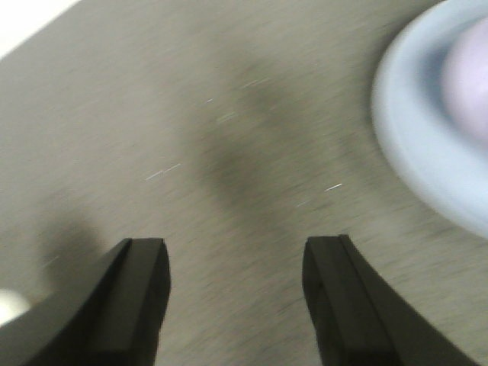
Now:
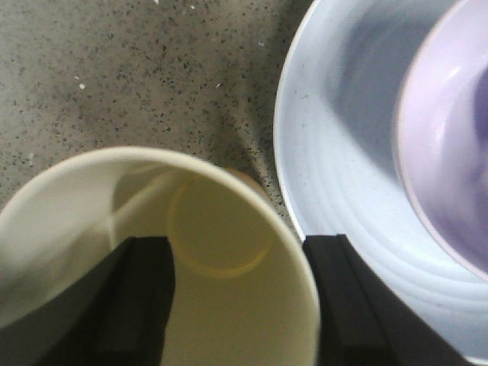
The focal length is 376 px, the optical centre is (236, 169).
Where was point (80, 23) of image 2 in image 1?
[282, 42]
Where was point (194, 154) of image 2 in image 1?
[339, 115]
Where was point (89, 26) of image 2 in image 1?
[287, 44]
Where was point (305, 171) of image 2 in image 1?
[416, 123]
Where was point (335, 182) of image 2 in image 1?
[437, 134]
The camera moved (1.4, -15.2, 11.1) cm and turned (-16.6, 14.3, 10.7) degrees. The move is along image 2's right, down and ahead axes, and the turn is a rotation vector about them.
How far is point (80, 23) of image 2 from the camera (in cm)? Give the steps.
Same point in image 1: (282, 42)
Lens distortion: small
Corrected for the turn = (282, 42) rotated by (16.6, -14.3, -10.7) degrees = (147, -97)
Shift in y = -97 - 23 = -120 px
Pixels from centre = -97 - 169 = -266 px
Depth = (focal length · move down - pixels from centre · move ahead) / shift = (376 · (-15.2) - (-266) · 11.1) / (-120) = (-5715.2 - (-2952.6)) / (-120) = -2762.6 / (-120) = 23.0 cm
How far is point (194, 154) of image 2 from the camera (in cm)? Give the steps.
Same point in image 1: (339, 115)
Lens distortion: small
Corrected for the turn = (339, 115) rotated by (16.6, -14.3, -10.7) degrees = (225, -11)
Shift in y = -11 - 154 = -165 px
Pixels from centre = -11 - 169 = -180 px
Depth = (focal length · move down - pixels from centre · move ahead) / shift = (376 · (-15.2) - (-180) · 11.1) / (-165) = (-5715.2 - (-1998)) / (-165) = -3717.2 / (-165) = 22.5 cm
